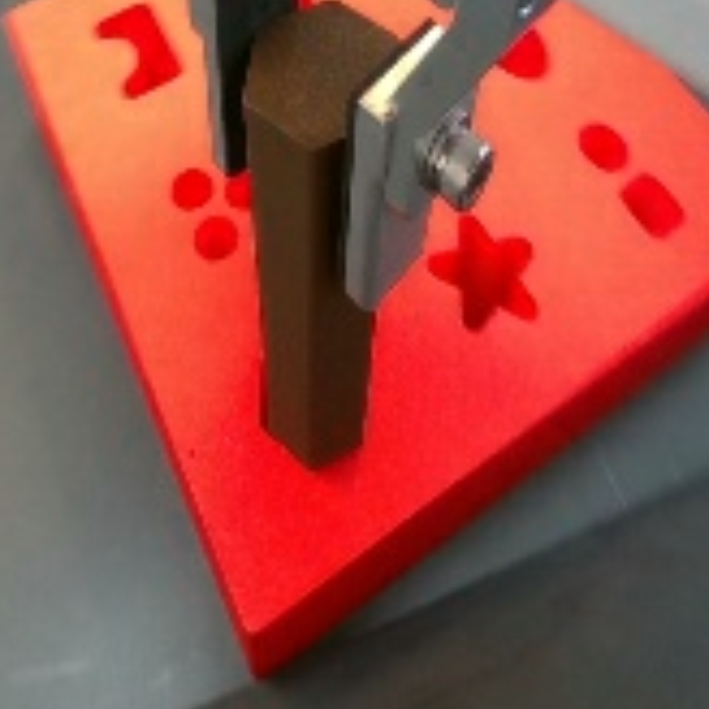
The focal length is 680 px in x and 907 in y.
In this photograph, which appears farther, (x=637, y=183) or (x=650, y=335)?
(x=637, y=183)

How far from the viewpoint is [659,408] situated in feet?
0.924

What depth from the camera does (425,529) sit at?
222 mm

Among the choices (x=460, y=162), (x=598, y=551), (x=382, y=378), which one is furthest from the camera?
(x=598, y=551)

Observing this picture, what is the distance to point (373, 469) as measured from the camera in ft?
0.675

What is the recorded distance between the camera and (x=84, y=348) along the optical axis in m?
0.269

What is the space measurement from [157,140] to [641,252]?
179 millimetres

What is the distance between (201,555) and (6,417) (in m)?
0.091

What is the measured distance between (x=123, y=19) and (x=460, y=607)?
0.737 ft

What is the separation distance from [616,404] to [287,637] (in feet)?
0.489

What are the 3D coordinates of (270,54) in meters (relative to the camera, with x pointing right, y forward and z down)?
(-0.017, 0.134, -0.046)

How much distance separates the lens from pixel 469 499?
0.230 meters

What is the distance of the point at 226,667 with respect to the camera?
226mm

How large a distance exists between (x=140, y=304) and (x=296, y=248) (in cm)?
9.6

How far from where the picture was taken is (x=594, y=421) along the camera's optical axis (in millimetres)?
269

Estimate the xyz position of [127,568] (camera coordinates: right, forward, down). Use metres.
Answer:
(-0.081, 0.236, 0.058)

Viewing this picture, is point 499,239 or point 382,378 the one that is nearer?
point 382,378

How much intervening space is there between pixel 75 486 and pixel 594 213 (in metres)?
0.206

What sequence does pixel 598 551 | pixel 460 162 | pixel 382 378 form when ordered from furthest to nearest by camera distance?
1. pixel 598 551
2. pixel 382 378
3. pixel 460 162

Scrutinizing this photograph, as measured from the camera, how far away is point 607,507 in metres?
0.262

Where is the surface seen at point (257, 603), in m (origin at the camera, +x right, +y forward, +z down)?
(-0.027, 0.187, 0.052)

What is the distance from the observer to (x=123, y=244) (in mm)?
230

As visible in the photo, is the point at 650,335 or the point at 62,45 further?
the point at 62,45
